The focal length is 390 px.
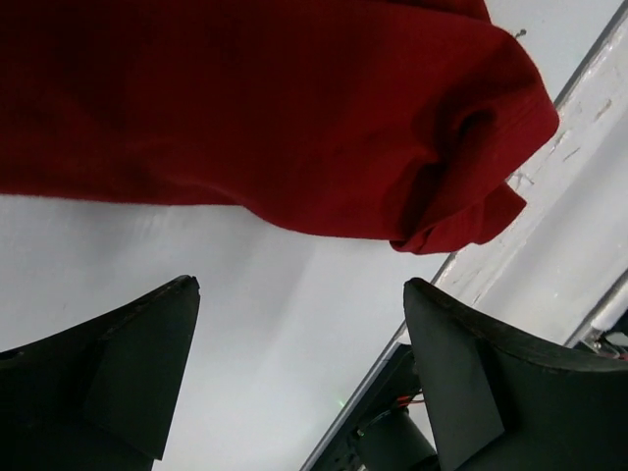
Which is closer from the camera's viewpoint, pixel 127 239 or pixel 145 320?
pixel 145 320

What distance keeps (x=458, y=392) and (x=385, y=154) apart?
0.360 feet

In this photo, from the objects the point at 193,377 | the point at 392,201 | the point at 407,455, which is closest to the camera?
the point at 392,201

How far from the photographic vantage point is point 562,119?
0.269m

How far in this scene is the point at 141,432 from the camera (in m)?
0.101

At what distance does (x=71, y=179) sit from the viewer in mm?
126

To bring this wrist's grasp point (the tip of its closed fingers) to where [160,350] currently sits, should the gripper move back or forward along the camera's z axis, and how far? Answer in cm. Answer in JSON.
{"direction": "back", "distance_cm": 3.6}

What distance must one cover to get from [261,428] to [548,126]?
276 mm

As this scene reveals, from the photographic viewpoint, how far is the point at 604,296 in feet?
2.007

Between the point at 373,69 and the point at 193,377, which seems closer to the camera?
the point at 373,69

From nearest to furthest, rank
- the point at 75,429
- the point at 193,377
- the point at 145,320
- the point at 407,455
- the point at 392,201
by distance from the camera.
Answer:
1. the point at 75,429
2. the point at 145,320
3. the point at 392,201
4. the point at 193,377
5. the point at 407,455

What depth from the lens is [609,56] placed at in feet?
0.843

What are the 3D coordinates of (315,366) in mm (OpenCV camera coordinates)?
(-1, 93, 286)

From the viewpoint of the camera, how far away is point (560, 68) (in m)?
0.243

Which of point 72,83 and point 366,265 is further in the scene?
point 366,265

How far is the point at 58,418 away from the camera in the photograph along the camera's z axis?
0.069 m

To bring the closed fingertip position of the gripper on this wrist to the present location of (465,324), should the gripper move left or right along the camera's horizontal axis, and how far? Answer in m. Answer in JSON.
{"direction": "right", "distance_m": 0.042}

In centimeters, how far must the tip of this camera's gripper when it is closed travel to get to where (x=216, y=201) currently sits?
5.1

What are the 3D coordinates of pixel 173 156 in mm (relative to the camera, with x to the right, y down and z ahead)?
(-50, -29, 133)

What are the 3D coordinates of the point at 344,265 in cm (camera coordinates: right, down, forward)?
(1.8, 1.5, 24.1)

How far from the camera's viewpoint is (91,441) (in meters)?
0.079

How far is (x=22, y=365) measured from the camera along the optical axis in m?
0.066

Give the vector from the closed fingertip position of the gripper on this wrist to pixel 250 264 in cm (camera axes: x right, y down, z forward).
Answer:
(-2.9, -0.4, 5.2)

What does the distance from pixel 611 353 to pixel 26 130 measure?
0.882 metres

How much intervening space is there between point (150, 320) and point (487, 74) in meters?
0.168
